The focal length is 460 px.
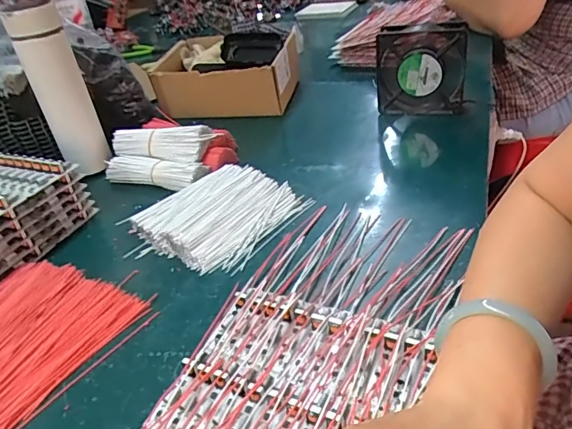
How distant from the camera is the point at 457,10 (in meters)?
0.89

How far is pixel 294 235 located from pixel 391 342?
166mm

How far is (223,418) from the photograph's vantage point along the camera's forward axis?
31.6cm

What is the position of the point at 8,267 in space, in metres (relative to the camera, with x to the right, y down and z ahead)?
(-0.288, 0.055, 0.481)

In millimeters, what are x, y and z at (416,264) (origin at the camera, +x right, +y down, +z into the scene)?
(119, 46, 423)

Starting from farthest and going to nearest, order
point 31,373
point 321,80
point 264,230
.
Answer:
point 321,80, point 264,230, point 31,373

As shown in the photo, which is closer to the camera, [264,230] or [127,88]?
[264,230]

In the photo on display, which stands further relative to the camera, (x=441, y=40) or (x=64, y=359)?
(x=441, y=40)

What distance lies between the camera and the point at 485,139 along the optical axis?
607 mm

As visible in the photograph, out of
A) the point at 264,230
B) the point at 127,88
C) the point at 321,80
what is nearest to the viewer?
the point at 264,230

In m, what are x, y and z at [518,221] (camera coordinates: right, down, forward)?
(0.174, 0.005, 0.347)

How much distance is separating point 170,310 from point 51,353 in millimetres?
101

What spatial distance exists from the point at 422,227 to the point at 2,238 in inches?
16.73

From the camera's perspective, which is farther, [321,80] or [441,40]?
[321,80]

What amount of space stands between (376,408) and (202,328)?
16.0cm

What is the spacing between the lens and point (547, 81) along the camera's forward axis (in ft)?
3.33

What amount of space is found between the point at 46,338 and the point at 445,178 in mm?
447

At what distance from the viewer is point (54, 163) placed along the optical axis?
0.53 meters

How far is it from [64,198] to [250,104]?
1.112ft

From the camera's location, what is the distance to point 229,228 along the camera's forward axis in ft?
1.64

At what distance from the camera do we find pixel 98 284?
44.2 centimetres

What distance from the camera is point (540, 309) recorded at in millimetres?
313

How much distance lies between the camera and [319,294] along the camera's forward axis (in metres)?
0.41
